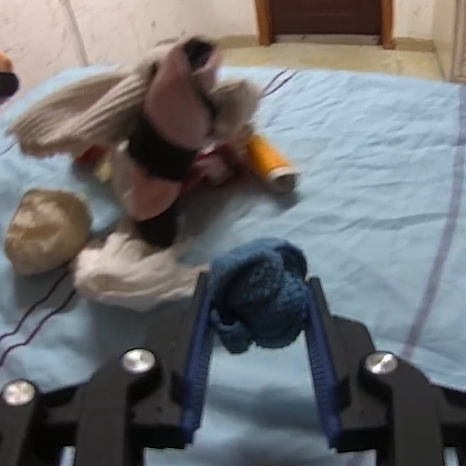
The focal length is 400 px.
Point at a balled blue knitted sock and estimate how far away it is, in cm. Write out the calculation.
Location: (259, 288)
Edges: (212, 296), (307, 295)
Apparent size = √((307 - 212)² + (296 - 295)²) = 95 px
Physical size ≈ 2.6 cm
Depth = focal length · physical size / apparent size = 400 · 2.6 / 95 = 10.9 cm
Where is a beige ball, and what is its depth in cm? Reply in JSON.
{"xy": [47, 230], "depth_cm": 17.9}
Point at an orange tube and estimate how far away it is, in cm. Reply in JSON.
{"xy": [271, 163], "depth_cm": 23.1}
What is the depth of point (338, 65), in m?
2.208
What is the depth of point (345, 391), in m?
0.072
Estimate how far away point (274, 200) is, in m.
0.226
